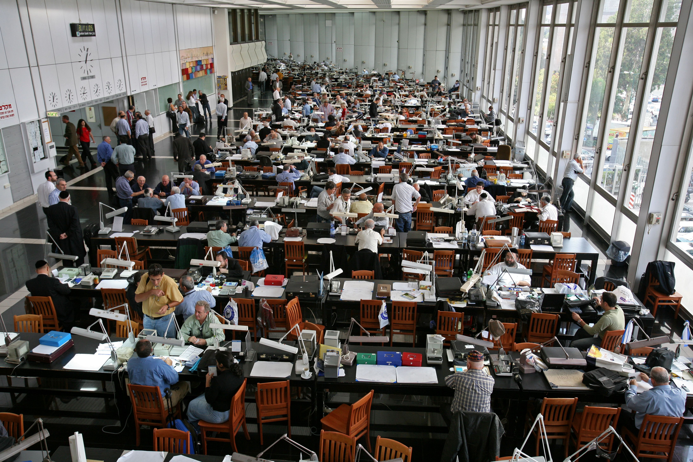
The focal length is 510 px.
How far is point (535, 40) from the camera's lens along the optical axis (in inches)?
664

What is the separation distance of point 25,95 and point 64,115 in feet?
8.87

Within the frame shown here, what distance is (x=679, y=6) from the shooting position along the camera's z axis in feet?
27.6

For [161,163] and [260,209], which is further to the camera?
[161,163]

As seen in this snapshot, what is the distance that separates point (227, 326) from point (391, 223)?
5.08 m

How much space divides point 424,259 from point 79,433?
5.28m

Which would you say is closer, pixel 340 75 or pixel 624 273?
pixel 624 273

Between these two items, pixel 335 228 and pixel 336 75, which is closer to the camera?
pixel 335 228

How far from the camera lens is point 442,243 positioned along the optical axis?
870cm

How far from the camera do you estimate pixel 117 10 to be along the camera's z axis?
16531 millimetres

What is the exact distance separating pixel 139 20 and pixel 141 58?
1316mm

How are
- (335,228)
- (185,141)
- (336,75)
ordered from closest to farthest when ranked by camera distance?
(335,228) → (185,141) → (336,75)

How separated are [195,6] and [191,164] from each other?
39.6 ft

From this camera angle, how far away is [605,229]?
35.7ft

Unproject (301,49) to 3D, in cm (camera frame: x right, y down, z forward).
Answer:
(-371, -1488, 4181)

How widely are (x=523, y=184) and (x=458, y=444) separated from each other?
337 inches

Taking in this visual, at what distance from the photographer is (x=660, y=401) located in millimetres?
4832

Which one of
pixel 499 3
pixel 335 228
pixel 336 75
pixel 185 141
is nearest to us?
pixel 335 228

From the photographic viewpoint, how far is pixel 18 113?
12055mm

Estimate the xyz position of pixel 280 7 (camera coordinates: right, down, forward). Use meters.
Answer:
(-3.44, -11.57, 26.41)

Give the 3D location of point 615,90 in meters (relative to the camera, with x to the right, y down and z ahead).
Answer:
(5.78, -3.02, 10.95)

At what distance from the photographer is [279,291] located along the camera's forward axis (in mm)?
7102

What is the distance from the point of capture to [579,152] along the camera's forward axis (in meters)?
13.0
